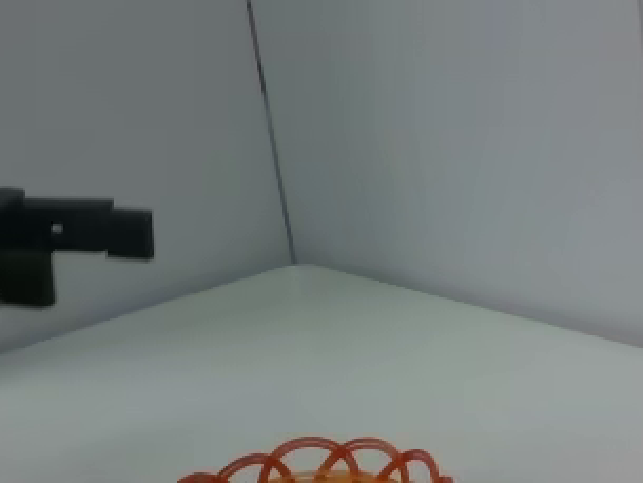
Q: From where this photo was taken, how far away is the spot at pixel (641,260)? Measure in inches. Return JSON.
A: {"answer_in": 28.4}
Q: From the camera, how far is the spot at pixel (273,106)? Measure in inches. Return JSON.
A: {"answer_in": 39.9}
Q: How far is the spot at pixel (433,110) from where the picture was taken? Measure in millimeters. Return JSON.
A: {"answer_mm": 839}
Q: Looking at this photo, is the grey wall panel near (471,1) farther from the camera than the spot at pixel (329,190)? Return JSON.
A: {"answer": false}
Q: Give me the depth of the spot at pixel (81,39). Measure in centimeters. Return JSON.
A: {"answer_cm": 93.3}
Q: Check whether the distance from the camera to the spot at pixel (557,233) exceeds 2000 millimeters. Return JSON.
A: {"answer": false}
